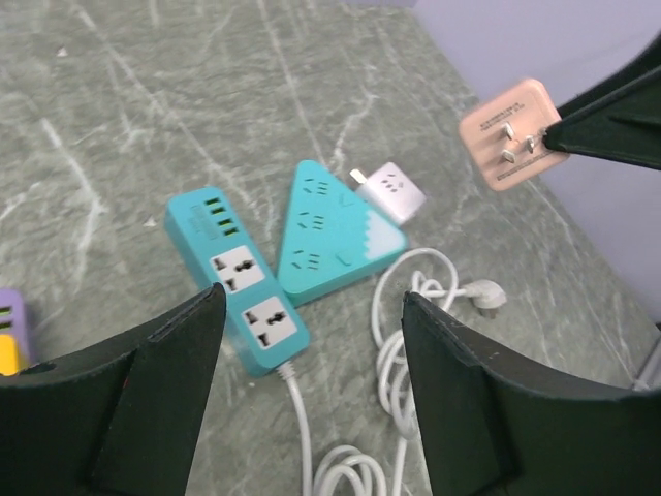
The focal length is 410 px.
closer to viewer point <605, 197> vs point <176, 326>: point <176, 326>
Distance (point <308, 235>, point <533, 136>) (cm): 19.3
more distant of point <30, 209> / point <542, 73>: point <542, 73>
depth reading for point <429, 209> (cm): 50.5
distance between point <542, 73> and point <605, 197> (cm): 22.0
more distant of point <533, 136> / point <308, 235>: point <308, 235>
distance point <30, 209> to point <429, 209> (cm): 40.6
